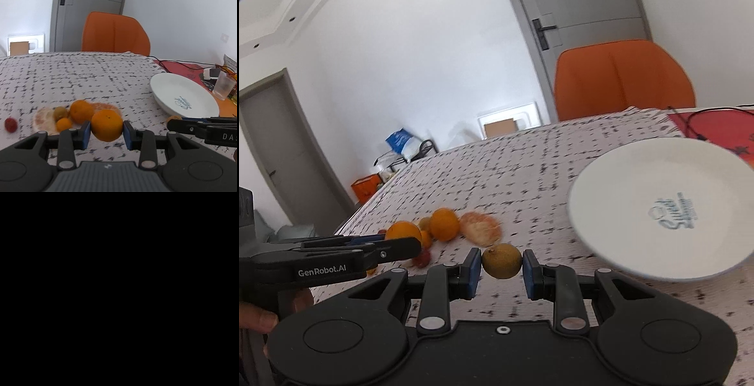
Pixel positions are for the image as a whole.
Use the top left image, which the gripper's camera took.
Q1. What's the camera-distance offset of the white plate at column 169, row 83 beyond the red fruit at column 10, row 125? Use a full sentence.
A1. The white plate at column 169, row 83 is farther from the camera than the red fruit at column 10, row 125 by 22.3 centimetres.

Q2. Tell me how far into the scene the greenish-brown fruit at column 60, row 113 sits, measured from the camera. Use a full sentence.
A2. The depth of the greenish-brown fruit at column 60, row 113 is 21.4 centimetres.

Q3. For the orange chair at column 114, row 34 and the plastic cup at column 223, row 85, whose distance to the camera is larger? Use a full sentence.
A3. Of the orange chair at column 114, row 34 and the plastic cup at column 223, row 85, the one farther from the camera is the orange chair.

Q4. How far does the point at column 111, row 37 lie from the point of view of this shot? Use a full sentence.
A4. The distance between the lens and the point at column 111, row 37 is 78.7 centimetres.

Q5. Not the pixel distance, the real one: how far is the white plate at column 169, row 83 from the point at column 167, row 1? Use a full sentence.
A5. Measured point to point, the white plate at column 169, row 83 and the point at column 167, row 1 are 101.1 centimetres apart.

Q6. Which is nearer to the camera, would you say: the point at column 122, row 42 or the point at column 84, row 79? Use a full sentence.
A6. Between the point at column 122, row 42 and the point at column 84, row 79, the one that comes first in depth is the point at column 84, row 79.

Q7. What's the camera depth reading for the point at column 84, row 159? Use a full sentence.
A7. The z-distance from the camera to the point at column 84, row 159 is 18.0 centimetres.

